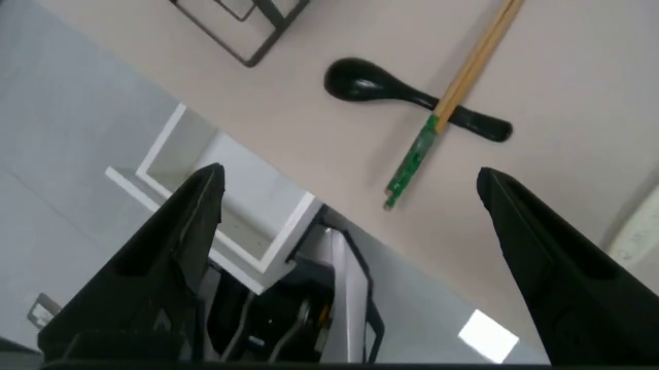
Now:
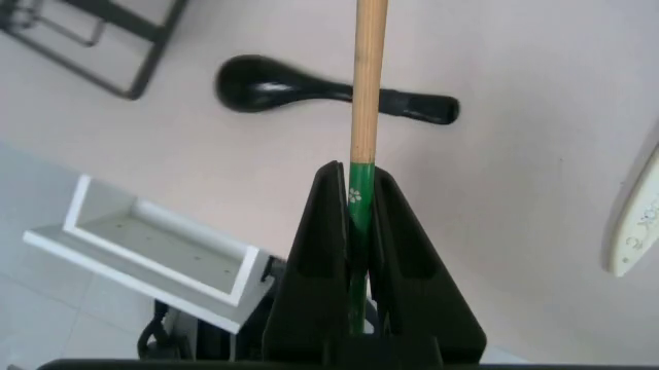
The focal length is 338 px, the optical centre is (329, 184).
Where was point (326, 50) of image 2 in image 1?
[414, 64]
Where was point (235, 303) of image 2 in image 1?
[262, 270]
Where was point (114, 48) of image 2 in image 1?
[248, 29]
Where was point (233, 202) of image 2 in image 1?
[311, 166]
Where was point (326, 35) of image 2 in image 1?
[416, 52]
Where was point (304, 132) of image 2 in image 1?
[381, 123]
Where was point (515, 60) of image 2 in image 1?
[568, 103]
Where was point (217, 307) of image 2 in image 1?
[247, 271]
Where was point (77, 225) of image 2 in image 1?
[148, 172]
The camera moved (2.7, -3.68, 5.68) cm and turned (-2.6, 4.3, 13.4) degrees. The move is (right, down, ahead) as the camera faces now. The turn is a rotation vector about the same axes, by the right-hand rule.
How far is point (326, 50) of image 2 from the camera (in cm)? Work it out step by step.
Same point in image 1: (414, 64)
Lens distortion: small
Without the rotation = (414, 64) rotated by (2.6, -4.3, -13.4) degrees = (357, 35)
Disparity in x = 357 − 326 = 31 px
Pixels from centre = 357 − 329 = 28 px
Depth = (focal length × move right − pixels from centre × move ahead) / disparity = (338 × 2.7 − 28 × 5.68) / 31 = (912.6 − 159.04) / 31 = 753.56 / 31 = 24.3 cm
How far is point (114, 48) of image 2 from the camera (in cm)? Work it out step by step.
Same point in image 1: (248, 29)
Lens distortion: small
Without the rotation = (248, 29) rotated by (2.6, -4.3, -13.4) degrees = (181, 33)
Disparity in x = 181 − 114 = 67 px
Pixels from centre = 181 − 329 = -148 px
Depth = (focal length × move right − pixels from centre × move ahead) / disparity = (338 × 2.7 − (-148) × 5.68) / 67 = (912.6 − (-840.64)) / 67 = 1753.24 / 67 = 26.2 cm
